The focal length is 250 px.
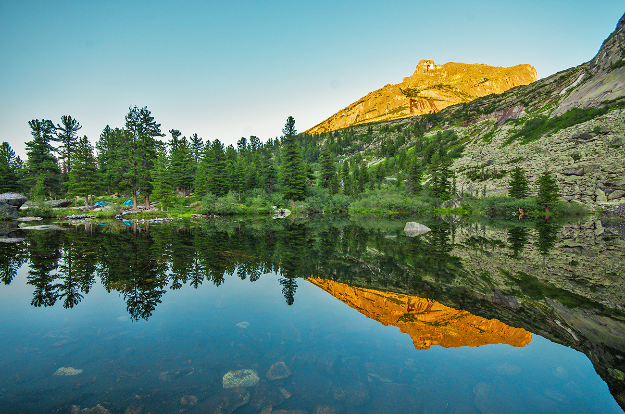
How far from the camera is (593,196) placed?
42.9 m

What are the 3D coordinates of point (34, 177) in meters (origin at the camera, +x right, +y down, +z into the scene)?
(-63.07, -6.76, 57.16)

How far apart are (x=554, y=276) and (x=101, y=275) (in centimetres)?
1771

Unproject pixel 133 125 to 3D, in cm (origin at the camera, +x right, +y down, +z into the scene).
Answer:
(-3771, -1726, 5322)

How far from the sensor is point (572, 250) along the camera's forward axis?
14.8 m

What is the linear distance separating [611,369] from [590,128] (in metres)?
75.8

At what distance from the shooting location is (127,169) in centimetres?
5609

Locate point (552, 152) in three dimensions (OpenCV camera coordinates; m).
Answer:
(55.14, -12.59, 57.88)

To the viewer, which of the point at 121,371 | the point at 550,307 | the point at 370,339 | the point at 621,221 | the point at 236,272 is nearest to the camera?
the point at 121,371

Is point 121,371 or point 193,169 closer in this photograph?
point 121,371

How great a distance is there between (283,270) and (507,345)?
8.03 m

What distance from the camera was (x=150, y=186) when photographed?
54.0 m

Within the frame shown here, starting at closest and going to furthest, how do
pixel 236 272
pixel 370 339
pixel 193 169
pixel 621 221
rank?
pixel 370 339
pixel 236 272
pixel 621 221
pixel 193 169

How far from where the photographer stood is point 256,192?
2298 inches

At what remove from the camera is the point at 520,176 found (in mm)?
49500

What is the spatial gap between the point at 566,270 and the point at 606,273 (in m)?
1.32

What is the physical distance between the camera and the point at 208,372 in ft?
14.4

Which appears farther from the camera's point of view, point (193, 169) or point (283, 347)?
point (193, 169)

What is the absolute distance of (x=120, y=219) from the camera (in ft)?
131

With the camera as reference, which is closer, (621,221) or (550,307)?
(550,307)

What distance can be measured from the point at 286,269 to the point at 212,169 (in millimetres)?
55973

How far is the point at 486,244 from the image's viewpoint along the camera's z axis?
16953mm

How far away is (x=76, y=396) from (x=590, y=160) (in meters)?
72.2
